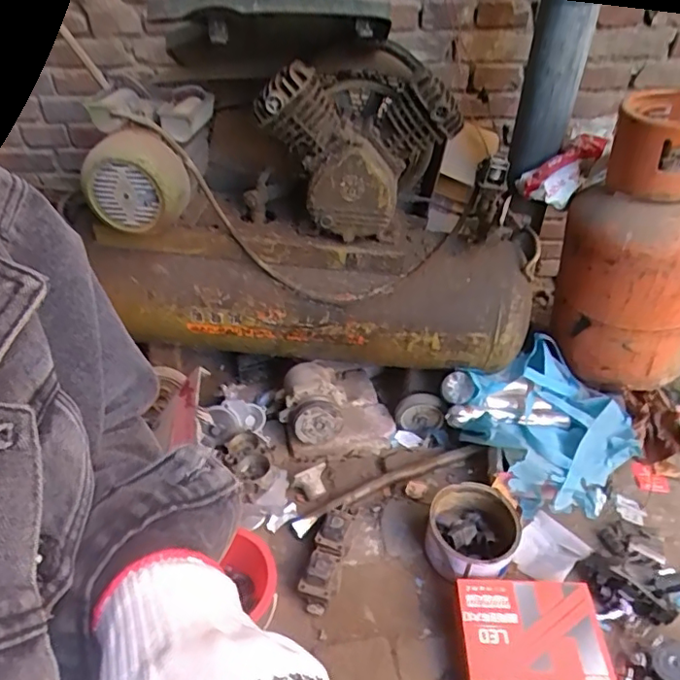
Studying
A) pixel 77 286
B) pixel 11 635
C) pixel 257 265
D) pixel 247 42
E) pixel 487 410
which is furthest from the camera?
pixel 487 410

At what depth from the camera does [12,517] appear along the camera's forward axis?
0.617ft

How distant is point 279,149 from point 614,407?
33.72 inches

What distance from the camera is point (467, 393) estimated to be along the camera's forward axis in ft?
3.672

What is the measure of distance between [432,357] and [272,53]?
612 millimetres

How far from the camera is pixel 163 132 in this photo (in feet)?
2.975

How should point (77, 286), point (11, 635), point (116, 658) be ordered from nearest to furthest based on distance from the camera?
point (11, 635), point (116, 658), point (77, 286)

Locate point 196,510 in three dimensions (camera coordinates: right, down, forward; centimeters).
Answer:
(-7.6, 9.1, 29.7)

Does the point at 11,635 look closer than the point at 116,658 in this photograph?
Yes

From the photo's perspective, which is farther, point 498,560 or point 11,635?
point 498,560

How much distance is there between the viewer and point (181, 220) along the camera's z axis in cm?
100.4

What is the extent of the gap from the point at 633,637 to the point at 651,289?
614 mm

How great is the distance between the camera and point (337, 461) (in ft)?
3.720

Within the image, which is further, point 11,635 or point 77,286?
point 77,286

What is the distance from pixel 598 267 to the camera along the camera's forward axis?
1.097 meters

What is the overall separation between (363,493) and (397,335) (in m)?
0.310

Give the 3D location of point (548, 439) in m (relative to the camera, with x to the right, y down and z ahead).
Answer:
(0.417, 0.199, 1.116)

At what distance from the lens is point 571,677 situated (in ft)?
2.583

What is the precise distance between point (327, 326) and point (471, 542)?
1.499ft

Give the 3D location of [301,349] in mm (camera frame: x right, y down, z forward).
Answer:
(-76, 18, 1109)

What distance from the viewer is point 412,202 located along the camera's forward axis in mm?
1149

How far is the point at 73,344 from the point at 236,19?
0.733 metres

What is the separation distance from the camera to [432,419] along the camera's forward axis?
1.197 metres
